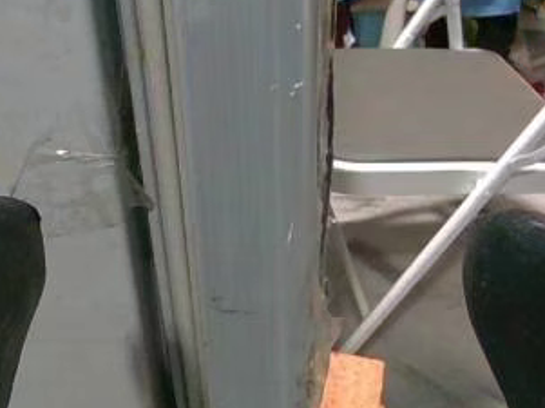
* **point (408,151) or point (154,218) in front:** Point (154,218).
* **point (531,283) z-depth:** 8.9 cm.
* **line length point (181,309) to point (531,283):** 11.1 cm.
